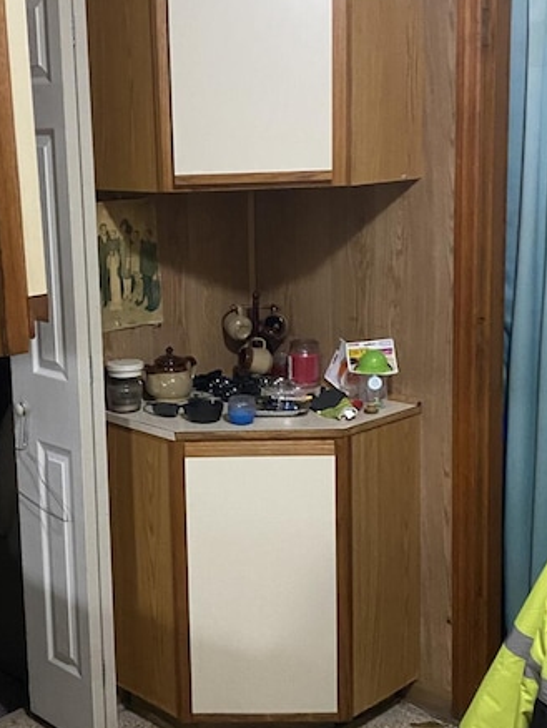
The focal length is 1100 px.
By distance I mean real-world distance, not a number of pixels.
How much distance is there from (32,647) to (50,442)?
64 cm

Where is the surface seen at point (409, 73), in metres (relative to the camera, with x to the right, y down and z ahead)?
(0.35, -0.75, 2.85)

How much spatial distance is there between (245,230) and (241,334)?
34 centimetres

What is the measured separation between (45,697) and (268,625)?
70cm

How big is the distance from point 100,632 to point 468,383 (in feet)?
3.85

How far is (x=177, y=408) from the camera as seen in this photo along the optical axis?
9.96ft

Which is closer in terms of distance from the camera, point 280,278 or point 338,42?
point 338,42

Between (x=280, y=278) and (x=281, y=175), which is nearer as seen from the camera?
(x=281, y=175)

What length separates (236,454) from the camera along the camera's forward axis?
2874 millimetres

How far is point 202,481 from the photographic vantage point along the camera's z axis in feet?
9.48

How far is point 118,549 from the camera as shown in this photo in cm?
309

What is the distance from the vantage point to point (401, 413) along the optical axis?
2.99 metres

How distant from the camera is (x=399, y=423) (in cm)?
300

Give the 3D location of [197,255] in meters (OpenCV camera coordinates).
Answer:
(-0.23, -0.33, 3.32)

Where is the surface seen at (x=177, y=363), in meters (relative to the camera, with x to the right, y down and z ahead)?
(-0.28, 0.00, 3.14)

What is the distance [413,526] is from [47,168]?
4.56ft

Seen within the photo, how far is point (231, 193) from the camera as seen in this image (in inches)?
132

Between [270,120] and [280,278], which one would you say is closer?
[270,120]

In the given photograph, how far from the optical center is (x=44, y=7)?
8.58 feet

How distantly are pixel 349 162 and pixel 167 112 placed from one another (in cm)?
48

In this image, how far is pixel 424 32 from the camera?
9.39ft
